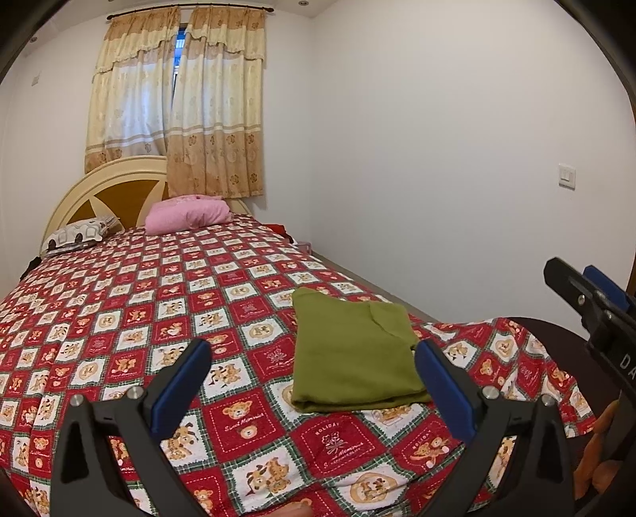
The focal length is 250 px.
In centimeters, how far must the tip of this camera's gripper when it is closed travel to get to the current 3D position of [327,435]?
19.8

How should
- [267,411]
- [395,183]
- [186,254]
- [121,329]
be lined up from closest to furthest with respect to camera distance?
[267,411] < [121,329] < [186,254] < [395,183]

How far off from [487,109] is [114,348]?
63.08 inches

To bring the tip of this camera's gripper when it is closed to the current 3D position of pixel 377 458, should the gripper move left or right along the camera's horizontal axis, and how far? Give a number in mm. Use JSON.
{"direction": "right", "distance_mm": 79}

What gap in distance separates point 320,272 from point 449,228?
833 millimetres

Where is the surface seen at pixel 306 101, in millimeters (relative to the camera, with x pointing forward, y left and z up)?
(1914, 37, 1623)

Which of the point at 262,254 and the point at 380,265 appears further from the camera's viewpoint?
the point at 380,265

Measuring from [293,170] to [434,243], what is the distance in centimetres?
145.2

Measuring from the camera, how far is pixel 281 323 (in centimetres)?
48.1

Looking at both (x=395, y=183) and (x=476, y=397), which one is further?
(x=395, y=183)

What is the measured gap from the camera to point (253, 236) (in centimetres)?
115.8

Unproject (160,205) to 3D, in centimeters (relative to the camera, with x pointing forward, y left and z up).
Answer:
(138.2, 101.8, 44.2)

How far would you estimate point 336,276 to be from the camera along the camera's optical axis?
75.7 cm

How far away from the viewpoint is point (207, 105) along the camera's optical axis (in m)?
1.468

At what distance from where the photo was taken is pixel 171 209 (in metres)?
1.265

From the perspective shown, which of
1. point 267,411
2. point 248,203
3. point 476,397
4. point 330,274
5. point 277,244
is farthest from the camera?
point 248,203

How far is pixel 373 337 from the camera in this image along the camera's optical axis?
36.2 centimetres

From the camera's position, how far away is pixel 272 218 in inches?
85.53

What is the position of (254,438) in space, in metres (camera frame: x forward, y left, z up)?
(0.236, 0.067, -0.201)

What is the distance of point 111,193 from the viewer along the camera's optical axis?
4.293ft

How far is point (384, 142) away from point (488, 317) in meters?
1.222

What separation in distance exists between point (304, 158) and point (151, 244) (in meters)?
1.611

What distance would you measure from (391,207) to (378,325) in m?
1.249

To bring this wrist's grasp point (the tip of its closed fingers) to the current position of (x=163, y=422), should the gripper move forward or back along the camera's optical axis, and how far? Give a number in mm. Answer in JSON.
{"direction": "back", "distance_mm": 72}

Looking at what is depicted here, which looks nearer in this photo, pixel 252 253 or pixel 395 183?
pixel 252 253

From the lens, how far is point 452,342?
0.419 meters

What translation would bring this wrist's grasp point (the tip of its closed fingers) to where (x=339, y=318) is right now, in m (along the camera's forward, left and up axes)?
(0.289, -0.051, -0.049)
